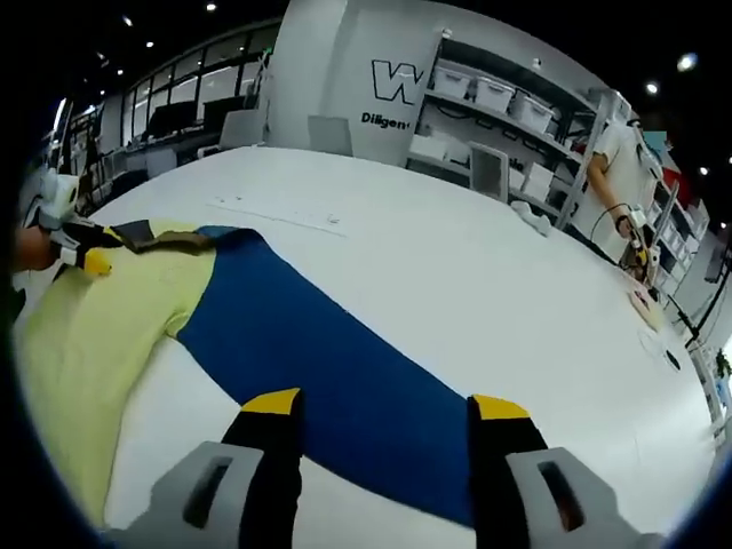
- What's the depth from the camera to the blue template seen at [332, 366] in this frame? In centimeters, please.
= 17.6
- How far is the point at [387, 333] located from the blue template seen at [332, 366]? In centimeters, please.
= 6.1
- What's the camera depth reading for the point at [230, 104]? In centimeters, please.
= 204.2
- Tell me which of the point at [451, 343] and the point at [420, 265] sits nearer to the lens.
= point at [451, 343]
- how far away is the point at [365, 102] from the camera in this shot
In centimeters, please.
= 190.7
